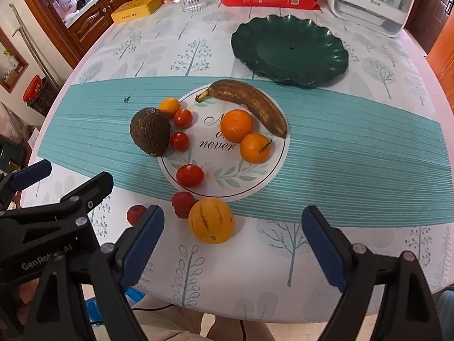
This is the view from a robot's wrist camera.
Measured across, the round yellow-orange fruit near (x=211, y=218) comes to 2.0 in.
Of the round yellow-orange fruit near (x=211, y=218) and the printed white circle, the one sitting further away is the printed white circle.
